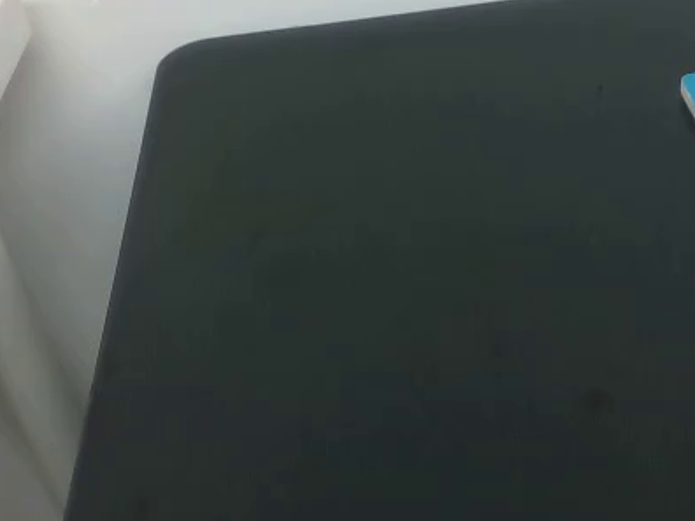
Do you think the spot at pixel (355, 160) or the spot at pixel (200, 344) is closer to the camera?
the spot at pixel (200, 344)
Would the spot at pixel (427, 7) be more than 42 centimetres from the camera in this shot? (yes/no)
yes
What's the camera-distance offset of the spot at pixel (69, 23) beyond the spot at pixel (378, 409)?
29.6 centimetres
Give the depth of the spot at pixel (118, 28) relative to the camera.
69.0 centimetres
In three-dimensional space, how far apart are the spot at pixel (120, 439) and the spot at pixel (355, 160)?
19.2 centimetres
